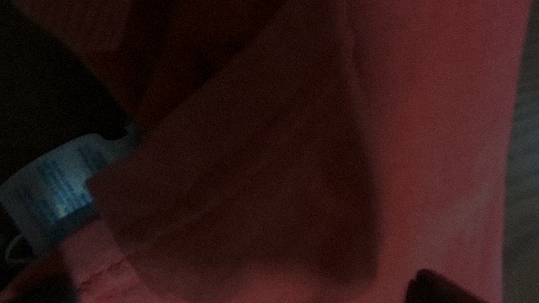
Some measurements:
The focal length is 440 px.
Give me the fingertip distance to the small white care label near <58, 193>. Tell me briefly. 4.5 centimeters.
